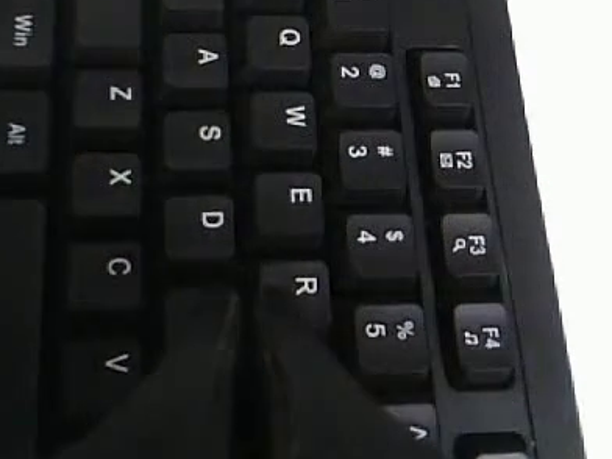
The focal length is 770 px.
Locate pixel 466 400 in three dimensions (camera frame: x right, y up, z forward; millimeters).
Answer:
(31, -33, 159)

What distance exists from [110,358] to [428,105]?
8.6 cm

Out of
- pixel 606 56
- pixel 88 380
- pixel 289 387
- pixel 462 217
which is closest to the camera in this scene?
pixel 289 387

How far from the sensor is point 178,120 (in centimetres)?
15.9

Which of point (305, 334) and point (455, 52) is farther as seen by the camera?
point (455, 52)

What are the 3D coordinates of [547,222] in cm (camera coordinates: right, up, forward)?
(5.7, 0.2, 19.2)

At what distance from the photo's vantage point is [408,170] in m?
0.17

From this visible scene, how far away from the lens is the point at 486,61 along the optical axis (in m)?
0.18

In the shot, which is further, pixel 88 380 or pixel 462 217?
pixel 462 217

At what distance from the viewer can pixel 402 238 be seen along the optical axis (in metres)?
0.16

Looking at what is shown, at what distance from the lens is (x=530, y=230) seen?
17.1 cm

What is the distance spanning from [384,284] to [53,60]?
0.08m

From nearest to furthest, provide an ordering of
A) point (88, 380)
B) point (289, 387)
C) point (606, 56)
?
point (289, 387), point (88, 380), point (606, 56)

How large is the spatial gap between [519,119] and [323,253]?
2.19 inches

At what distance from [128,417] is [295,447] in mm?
17

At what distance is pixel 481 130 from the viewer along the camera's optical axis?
0.573ft

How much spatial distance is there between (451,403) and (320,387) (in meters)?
0.08

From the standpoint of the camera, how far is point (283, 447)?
74mm

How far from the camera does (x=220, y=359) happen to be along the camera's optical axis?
0.301 feet

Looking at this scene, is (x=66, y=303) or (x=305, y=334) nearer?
(x=305, y=334)

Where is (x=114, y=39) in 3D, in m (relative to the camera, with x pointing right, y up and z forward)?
(-0.041, 0.041, 0.161)

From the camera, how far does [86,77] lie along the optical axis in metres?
0.16
